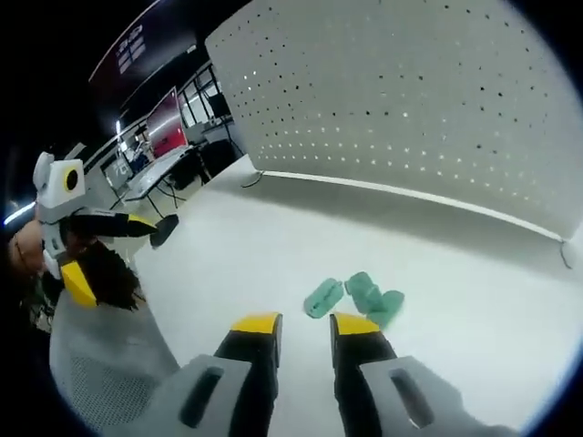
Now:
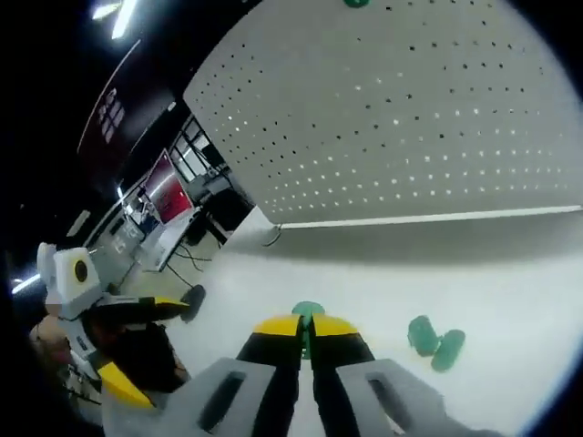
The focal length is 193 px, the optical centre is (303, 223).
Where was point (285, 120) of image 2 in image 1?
[288, 76]
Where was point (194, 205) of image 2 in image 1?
[188, 143]
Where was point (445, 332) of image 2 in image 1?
[385, 291]
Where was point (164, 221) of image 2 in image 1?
[156, 156]
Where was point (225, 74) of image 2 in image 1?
[247, 28]
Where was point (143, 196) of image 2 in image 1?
[140, 135]
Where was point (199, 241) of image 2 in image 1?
[185, 187]
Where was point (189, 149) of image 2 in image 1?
[196, 97]
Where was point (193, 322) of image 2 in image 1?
[161, 249]
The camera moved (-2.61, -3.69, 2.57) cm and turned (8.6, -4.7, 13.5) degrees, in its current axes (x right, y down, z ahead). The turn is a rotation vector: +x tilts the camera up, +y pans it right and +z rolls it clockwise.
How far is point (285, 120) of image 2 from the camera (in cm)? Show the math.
Match in image 1: (288, 76)
Lens distortion: too large to triangulate
Depth by eye ≈ 24.0 cm
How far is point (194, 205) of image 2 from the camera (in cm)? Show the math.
Match in image 1: (188, 143)
Lens distortion: too large to triangulate
Depth by eye ≈ 58.9 cm
